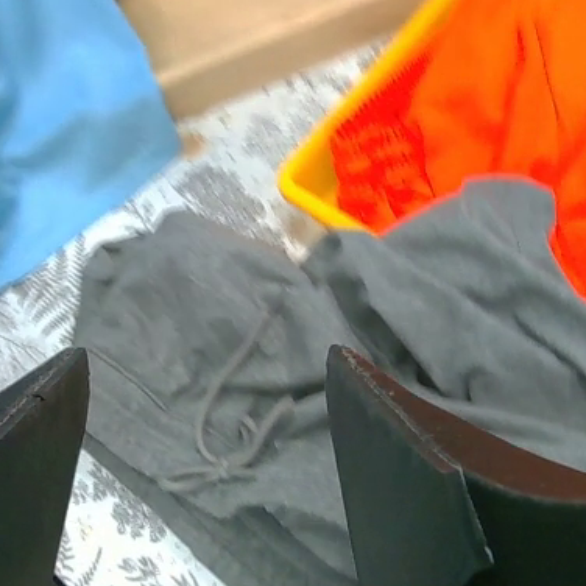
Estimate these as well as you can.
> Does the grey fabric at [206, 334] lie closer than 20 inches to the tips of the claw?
Yes
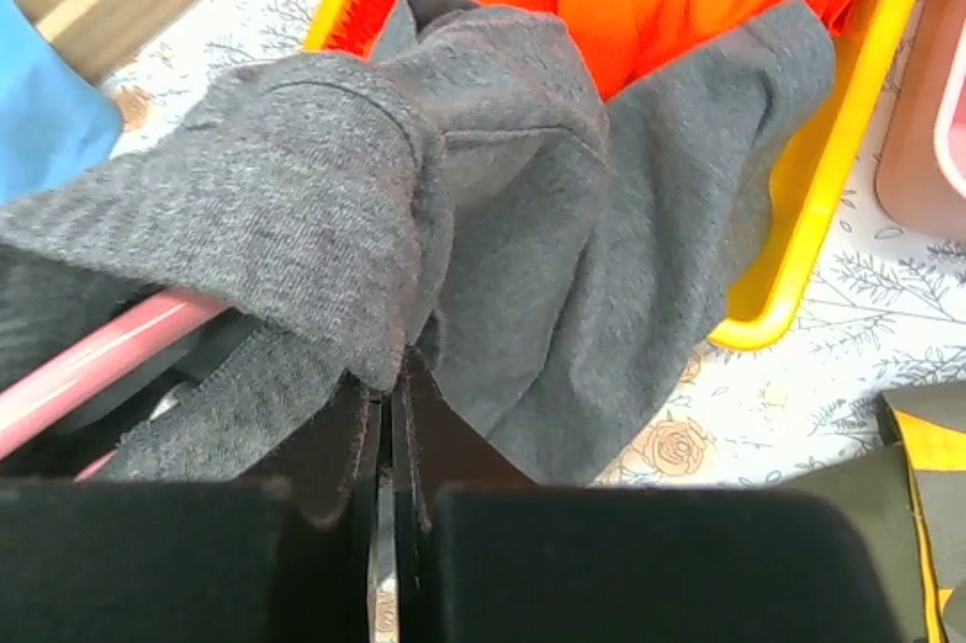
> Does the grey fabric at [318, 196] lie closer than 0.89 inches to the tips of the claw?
No
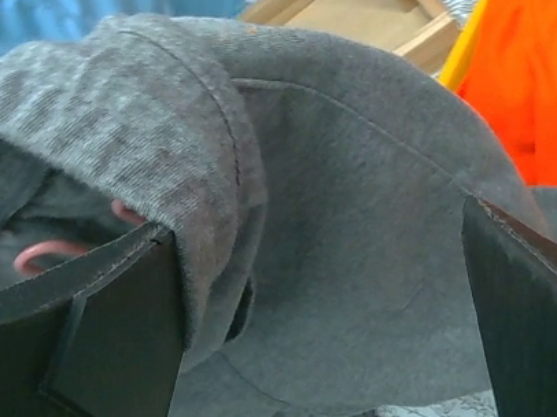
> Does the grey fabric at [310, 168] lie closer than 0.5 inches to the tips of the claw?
No
